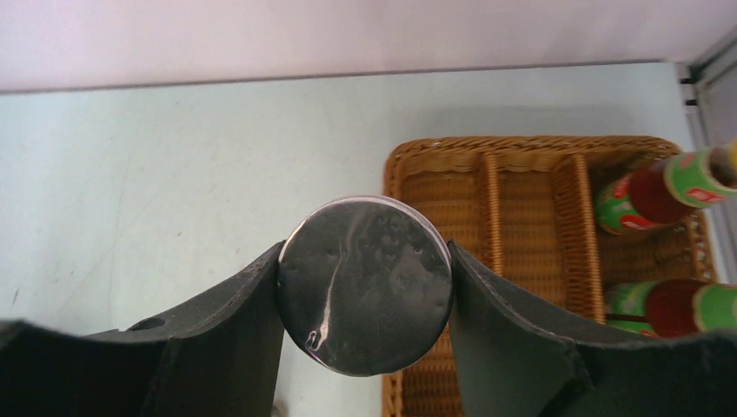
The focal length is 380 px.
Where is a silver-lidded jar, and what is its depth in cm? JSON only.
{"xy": [364, 282], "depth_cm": 11.5}
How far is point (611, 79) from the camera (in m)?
0.448
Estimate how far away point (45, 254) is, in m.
0.439
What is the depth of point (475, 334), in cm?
10.5
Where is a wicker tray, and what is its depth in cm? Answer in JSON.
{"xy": [513, 208], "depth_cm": 40.6}
